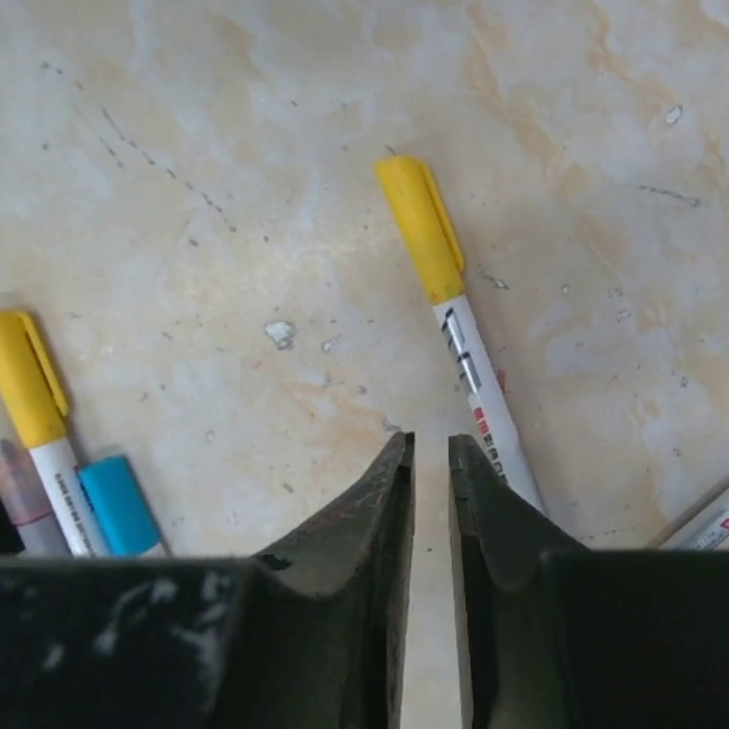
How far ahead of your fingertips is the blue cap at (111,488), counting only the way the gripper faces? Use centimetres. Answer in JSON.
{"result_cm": 0.7}
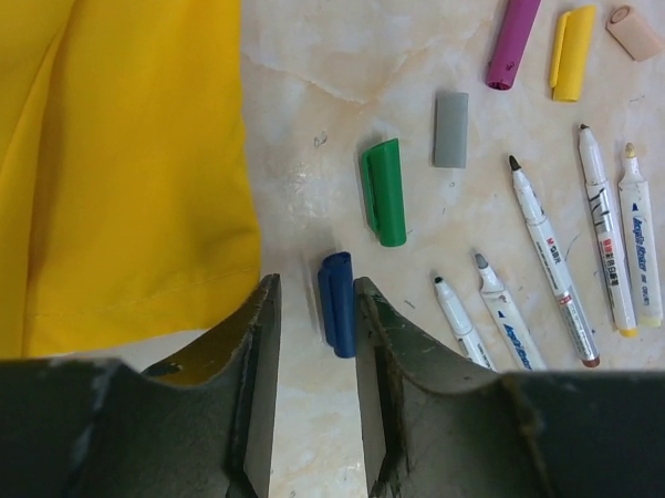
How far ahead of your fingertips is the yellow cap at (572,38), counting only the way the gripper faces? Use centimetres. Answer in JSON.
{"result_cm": 11.1}
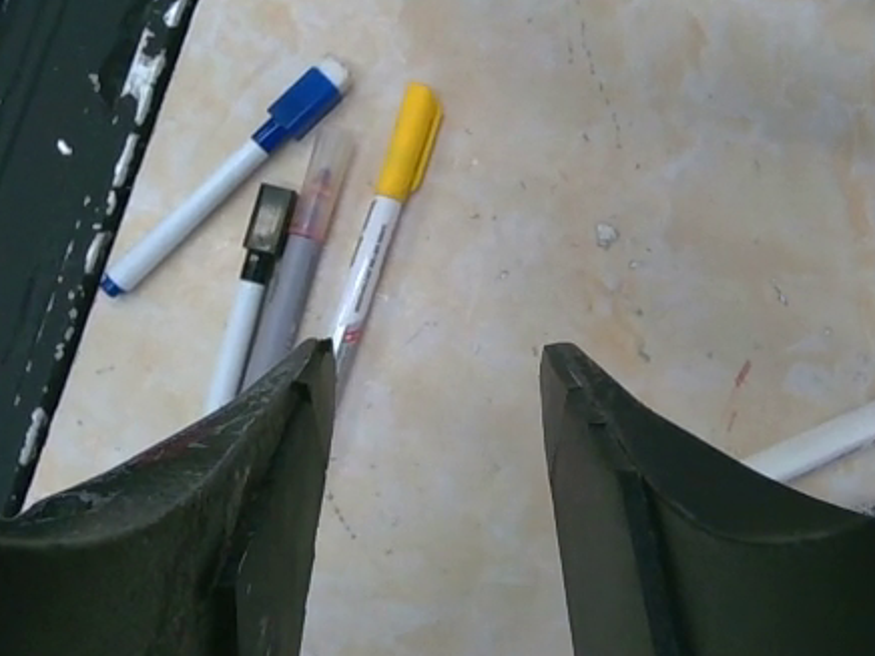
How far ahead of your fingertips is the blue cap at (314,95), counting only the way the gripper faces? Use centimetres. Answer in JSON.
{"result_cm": 13.5}
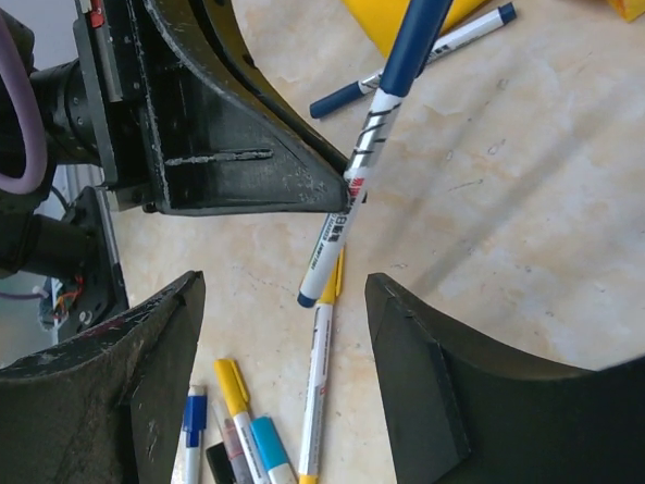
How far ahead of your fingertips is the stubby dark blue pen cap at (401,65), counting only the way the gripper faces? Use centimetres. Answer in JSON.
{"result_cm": 4.7}
